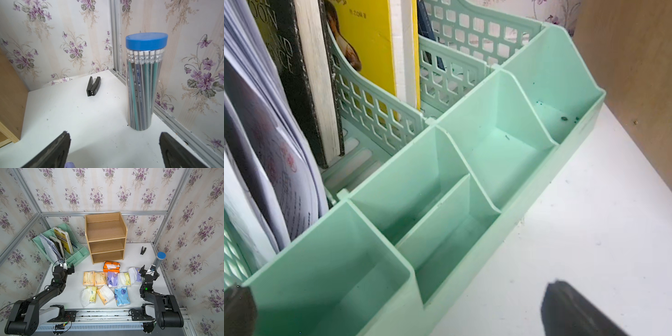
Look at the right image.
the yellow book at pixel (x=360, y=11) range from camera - 26.4 centimetres
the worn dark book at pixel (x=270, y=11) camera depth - 22.5 centimetres
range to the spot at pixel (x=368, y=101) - 28.4 centimetres
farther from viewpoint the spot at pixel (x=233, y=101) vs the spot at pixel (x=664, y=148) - The spot at pixel (x=664, y=148)
